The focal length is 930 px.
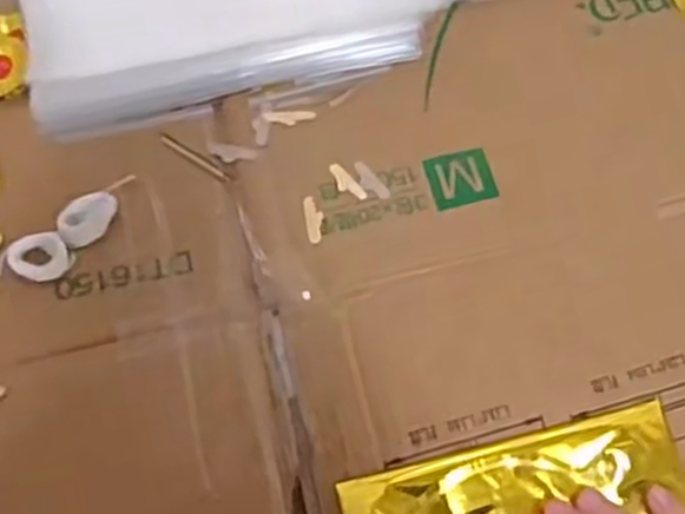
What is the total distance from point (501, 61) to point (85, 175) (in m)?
0.229

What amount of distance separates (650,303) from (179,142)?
0.854 feet

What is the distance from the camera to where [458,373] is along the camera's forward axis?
1.437 feet

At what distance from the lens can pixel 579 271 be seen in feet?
1.494

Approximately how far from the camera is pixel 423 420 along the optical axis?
0.429 meters

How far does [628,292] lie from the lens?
1.465 ft

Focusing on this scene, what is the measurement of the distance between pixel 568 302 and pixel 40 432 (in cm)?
24.6

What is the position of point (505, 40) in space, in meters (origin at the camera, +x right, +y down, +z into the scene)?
(0.096, -0.125, 0.527)

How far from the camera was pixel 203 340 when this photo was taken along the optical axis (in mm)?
460

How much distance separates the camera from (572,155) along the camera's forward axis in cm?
48.7

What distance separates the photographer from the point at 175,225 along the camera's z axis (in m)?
0.494

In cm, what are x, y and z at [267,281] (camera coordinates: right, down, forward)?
(-3.3, 1.1, 47.0)

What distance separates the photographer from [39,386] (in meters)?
0.457

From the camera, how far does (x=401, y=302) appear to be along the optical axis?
457mm

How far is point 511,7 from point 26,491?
1.160 ft

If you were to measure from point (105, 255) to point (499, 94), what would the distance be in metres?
0.220

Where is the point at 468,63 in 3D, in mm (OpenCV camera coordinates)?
(74, -110, 522)

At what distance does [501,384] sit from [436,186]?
0.114m
